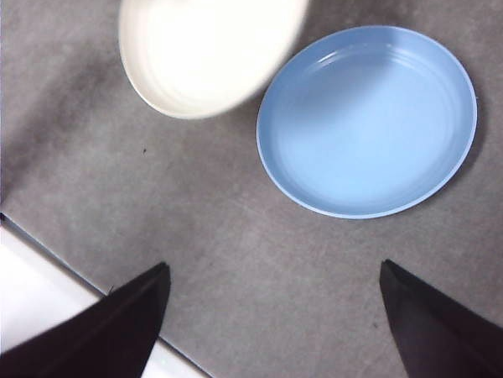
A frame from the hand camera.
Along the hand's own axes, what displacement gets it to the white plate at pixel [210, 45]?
Go 6.0 centimetres left, 6.3 centimetres up and 27.3 centimetres forward.
